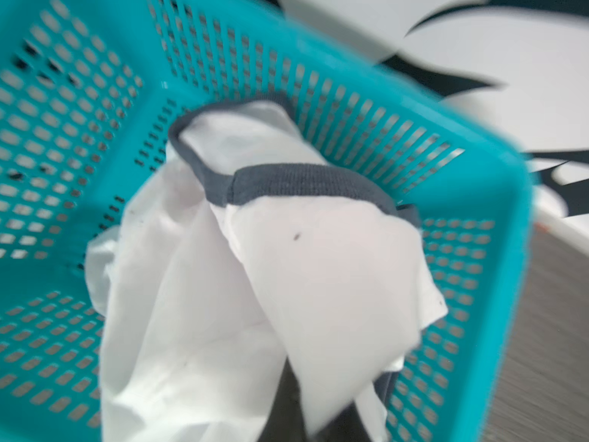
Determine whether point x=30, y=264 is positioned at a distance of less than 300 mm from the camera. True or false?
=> true
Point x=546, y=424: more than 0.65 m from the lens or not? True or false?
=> false
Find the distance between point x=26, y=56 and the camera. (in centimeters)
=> ~16.6 cm
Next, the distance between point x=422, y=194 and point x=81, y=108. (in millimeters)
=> ~297 mm
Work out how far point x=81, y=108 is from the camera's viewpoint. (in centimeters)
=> ~20.4 cm
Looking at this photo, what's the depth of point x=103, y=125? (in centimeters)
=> ~22.4 cm
